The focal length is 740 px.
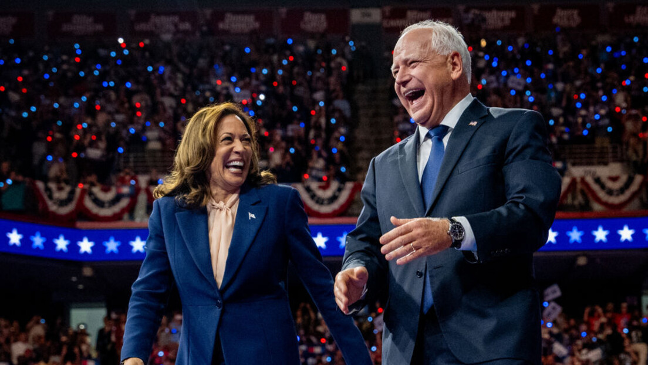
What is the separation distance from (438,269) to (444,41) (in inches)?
27.6

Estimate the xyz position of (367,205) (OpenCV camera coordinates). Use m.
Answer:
(0.14, 0.08, 2.39)

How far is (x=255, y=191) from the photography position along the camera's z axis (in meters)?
2.96

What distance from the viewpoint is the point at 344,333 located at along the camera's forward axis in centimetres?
278

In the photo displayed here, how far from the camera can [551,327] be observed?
1062cm

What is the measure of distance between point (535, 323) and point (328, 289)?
1.04 metres

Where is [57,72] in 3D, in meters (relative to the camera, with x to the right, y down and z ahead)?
(-5.58, -2.30, 15.41)

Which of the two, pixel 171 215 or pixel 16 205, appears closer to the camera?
pixel 171 215

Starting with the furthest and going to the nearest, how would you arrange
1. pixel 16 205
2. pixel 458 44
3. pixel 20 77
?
pixel 20 77
pixel 16 205
pixel 458 44

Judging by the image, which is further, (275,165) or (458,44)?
(275,165)

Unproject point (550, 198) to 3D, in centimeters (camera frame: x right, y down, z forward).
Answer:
(59, 4, 191)

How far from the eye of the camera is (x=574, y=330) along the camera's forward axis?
1148 cm

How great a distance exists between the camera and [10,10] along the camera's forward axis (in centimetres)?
1842

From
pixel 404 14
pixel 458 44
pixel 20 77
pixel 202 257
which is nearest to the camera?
pixel 458 44

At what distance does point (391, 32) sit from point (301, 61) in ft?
11.9

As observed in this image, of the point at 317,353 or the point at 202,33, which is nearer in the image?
the point at 317,353

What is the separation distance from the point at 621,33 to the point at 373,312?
33.6 ft

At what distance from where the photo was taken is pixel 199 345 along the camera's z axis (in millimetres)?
2689

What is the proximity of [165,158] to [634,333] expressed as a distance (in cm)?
839

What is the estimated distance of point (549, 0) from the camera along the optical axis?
18.4 m

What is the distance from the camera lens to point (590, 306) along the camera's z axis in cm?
1565

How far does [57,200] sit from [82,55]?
20.8 feet

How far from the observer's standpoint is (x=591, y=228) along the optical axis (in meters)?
11.9
